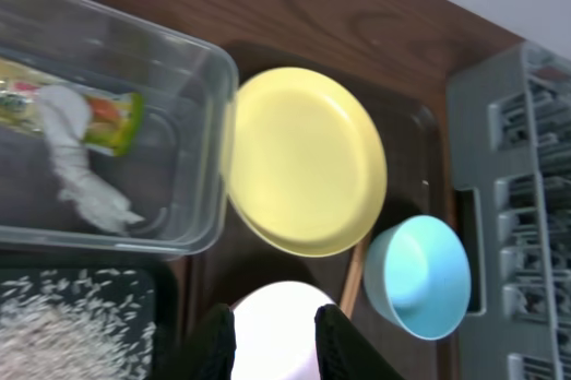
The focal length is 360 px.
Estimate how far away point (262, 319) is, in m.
0.300
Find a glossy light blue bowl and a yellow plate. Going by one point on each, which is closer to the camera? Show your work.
Glossy light blue bowl: at (417, 266), depth ≈ 40.0 cm
Yellow plate: at (308, 174), depth ≈ 36.0 cm
Depths: 36.0 < 40.0
Closer to the camera: yellow plate
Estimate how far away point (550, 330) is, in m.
0.345
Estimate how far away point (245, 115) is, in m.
0.329
